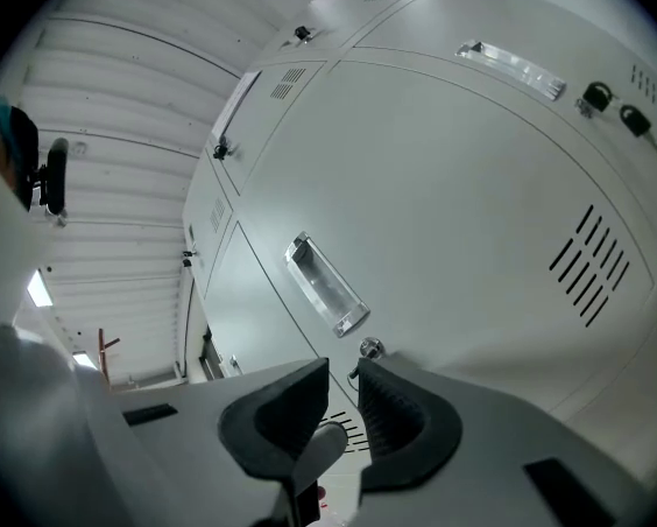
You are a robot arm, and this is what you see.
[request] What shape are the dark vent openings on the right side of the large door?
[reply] They are narrow, elongated slots.
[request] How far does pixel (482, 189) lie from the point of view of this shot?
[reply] Roughly 93 millimetres
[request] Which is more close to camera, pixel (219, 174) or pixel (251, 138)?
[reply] Pixel (251, 138)
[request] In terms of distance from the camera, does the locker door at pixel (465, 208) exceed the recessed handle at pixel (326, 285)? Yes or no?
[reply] No
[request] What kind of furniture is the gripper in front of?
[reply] A bank of metal lockers
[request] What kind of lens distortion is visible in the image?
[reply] Wide-angle fisheye distortion
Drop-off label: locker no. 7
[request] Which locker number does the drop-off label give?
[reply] Locker no. 7
